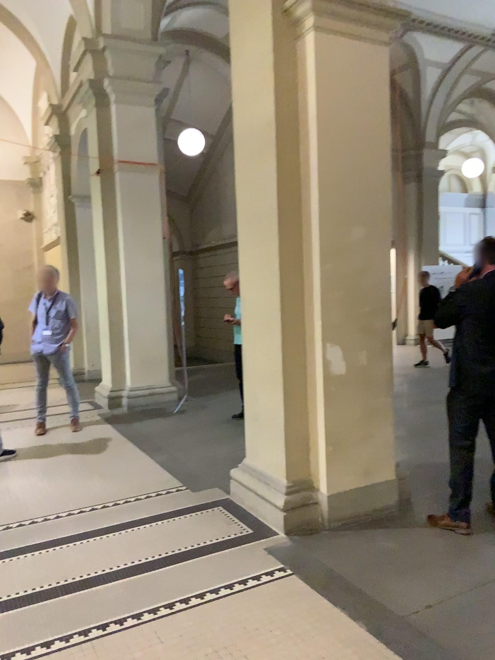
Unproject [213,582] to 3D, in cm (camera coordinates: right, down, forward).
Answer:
(-18, 130, 280)

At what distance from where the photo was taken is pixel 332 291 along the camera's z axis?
3404 mm

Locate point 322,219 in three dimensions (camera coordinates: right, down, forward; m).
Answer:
(0.45, -0.66, 3.35)

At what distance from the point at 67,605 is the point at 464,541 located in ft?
7.27

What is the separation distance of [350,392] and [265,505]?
36.9 inches

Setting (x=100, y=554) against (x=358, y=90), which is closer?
(x=100, y=554)

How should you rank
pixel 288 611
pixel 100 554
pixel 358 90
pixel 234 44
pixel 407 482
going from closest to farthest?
1. pixel 288 611
2. pixel 100 554
3. pixel 358 90
4. pixel 234 44
5. pixel 407 482

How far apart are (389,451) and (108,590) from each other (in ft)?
6.37

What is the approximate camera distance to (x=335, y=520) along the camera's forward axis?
11.3 feet

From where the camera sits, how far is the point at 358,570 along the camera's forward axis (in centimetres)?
290

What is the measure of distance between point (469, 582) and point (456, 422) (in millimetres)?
946

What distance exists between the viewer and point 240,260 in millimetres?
3814

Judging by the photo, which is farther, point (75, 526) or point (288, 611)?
point (75, 526)

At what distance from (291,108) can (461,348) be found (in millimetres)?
1780

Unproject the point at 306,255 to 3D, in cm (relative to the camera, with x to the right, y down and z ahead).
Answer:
(36, -46, 344)

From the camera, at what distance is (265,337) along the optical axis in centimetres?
357

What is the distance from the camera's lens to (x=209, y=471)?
4.52 meters

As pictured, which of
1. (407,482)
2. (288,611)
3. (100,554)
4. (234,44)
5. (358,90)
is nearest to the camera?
(288,611)

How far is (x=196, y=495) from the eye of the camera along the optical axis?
13.2 ft

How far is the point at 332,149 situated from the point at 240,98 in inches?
30.8

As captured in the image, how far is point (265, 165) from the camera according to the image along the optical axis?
342cm

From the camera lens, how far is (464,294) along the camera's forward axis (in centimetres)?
328

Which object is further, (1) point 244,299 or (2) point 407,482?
(2) point 407,482
